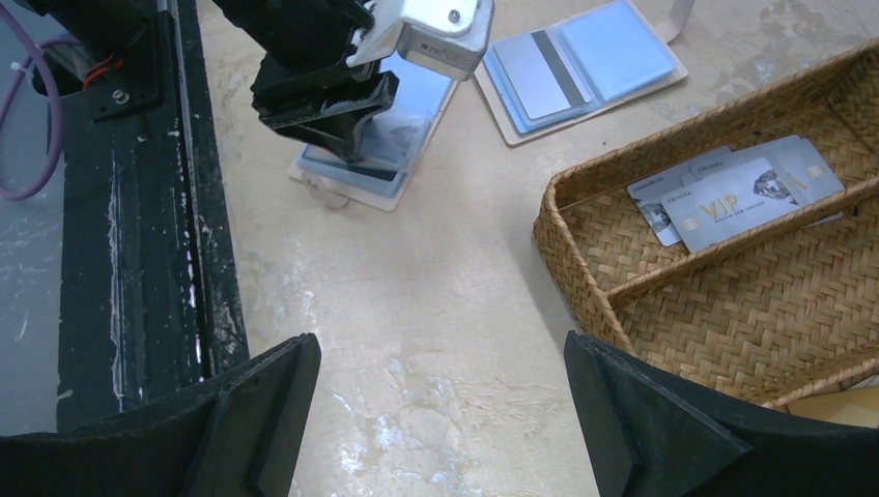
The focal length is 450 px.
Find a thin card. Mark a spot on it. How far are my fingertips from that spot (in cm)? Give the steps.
Where the fingertips would meet: at (440, 364), depth ≈ 14.6 cm
Thin card: at (740, 199), depth ≈ 32.0 cm
Ahead = object depth - fingertip depth = 32.0 - 14.6 = 17.4 cm
Right of the fingertips ≈ 21.3 cm
Down from the fingertips ≈ -7.5 cm
Total distance = sqrt(ahead^2 + right^2 + down^2) = sqrt(17.4^2 + 21.3^2 + (-7.5)^2) = 28.5 cm
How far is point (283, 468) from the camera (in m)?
0.116
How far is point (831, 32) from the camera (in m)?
0.370
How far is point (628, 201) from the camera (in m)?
0.337
